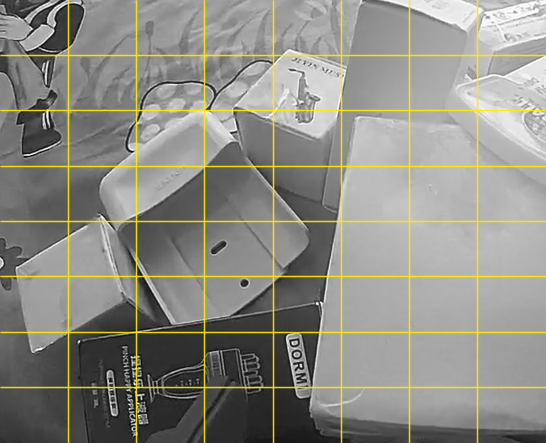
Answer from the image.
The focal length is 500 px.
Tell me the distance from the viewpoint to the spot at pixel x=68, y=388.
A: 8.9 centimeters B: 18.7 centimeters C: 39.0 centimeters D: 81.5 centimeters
B
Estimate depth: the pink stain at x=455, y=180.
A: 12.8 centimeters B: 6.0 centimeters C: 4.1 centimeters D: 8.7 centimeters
A
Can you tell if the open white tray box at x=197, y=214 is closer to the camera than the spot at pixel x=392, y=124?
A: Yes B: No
B
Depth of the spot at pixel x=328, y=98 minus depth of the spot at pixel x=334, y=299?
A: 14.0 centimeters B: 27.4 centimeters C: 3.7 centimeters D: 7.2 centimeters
D
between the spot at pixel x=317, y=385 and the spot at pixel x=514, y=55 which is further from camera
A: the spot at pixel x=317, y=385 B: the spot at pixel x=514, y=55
B
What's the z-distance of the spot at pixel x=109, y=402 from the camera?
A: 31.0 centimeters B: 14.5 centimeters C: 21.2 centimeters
B
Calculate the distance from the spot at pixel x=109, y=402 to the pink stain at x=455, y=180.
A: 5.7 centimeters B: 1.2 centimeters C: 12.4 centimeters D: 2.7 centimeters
C
